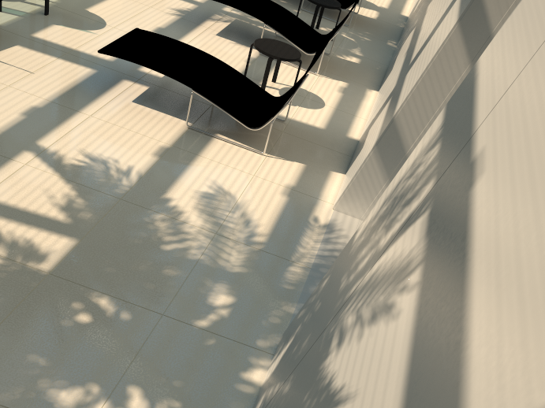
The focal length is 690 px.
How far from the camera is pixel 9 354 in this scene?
407 cm

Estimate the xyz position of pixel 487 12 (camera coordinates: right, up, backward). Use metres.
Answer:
(1.63, 1.44, -5.35)

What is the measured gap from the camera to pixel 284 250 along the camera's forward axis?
568 cm

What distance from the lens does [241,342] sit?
4624 millimetres

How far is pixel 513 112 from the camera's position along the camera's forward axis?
92.9 inches

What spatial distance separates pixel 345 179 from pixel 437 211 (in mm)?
4243

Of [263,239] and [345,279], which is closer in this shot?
[345,279]

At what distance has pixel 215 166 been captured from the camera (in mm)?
6575

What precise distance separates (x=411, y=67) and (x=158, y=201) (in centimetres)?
286

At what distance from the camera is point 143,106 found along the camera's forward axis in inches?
285

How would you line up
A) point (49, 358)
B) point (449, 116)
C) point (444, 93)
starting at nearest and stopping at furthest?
point (449, 116), point (49, 358), point (444, 93)

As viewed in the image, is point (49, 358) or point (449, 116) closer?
point (449, 116)

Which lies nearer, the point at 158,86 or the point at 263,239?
the point at 263,239

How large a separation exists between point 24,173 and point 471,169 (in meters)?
4.20

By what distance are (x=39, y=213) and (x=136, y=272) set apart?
0.92 m

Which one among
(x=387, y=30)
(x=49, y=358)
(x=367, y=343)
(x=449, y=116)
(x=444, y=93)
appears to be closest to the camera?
(x=367, y=343)

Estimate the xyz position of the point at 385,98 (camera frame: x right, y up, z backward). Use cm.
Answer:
(126, 117, -778)

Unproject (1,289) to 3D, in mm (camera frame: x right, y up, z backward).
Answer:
(-1740, -557, -4515)

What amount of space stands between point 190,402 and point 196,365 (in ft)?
1.07

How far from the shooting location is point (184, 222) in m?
5.68

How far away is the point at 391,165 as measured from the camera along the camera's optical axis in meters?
6.10

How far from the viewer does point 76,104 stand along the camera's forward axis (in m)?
6.90

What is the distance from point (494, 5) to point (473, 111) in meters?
2.70
